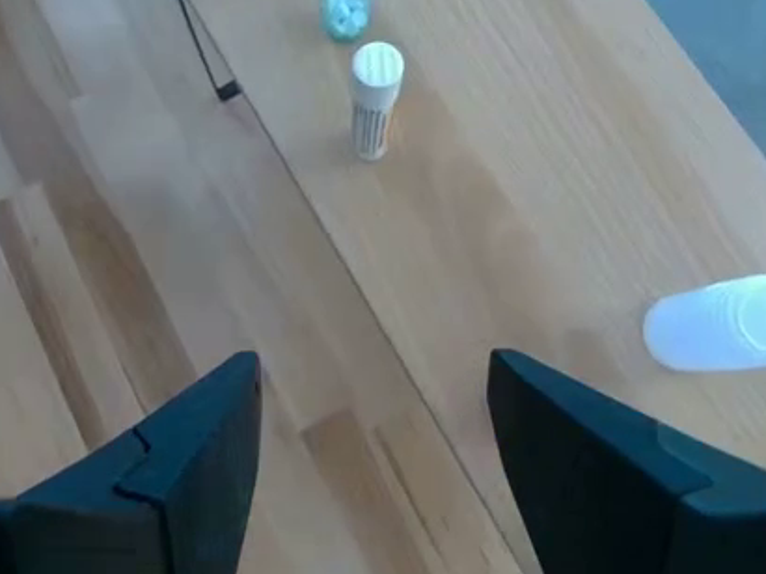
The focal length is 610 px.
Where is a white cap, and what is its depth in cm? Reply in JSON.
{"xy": [379, 66], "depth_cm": 21.4}
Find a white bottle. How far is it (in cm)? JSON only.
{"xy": [738, 325], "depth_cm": 20.7}
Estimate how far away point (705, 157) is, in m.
0.284
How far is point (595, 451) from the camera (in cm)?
7.2
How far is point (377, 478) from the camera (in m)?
0.401
